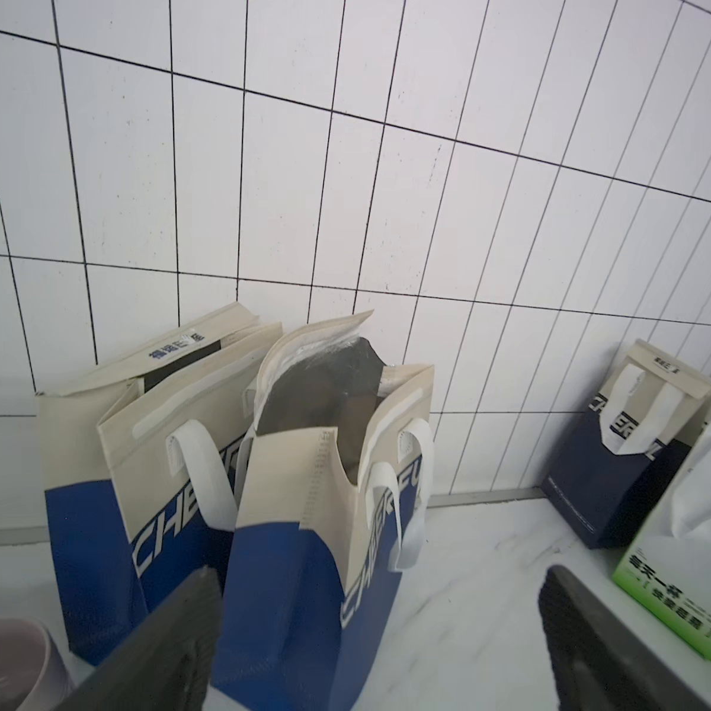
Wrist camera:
Sorting the image centre and the white handle at (191, 445) by x ascending, which comes first, the centre or the object?
the object
Moving the white handle at (191, 445) the least distance sideways to touch a side border, which border, left or right, would it touch?
left
